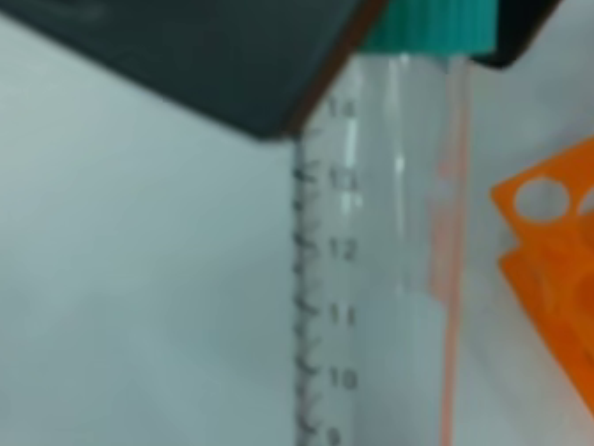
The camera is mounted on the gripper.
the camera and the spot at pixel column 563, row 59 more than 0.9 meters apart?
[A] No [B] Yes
A
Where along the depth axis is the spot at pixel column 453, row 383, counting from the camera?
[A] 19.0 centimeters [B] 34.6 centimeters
B
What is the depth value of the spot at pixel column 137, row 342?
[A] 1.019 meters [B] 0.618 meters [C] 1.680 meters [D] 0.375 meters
D
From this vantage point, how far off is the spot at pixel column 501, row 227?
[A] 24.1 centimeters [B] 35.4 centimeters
B
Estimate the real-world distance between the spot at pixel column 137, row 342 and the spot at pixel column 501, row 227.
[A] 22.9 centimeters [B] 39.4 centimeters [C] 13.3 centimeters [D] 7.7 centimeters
C
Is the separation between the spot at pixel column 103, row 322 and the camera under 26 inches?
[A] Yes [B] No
A
